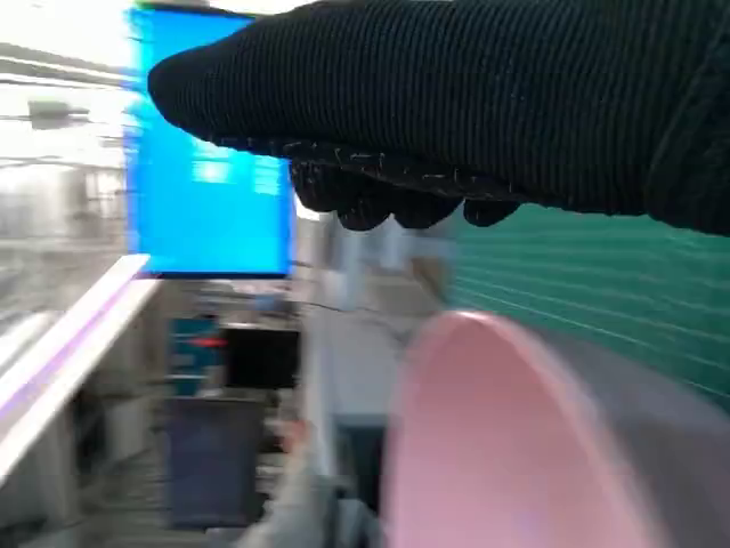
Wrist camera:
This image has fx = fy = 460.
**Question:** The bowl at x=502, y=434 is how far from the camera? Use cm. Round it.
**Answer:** The depth is 17 cm.

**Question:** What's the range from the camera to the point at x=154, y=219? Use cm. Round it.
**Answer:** Estimated at 65 cm.

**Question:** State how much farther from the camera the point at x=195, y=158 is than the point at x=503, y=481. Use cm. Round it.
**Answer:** 50 cm behind.

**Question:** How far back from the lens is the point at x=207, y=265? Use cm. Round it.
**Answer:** It's about 68 cm away.

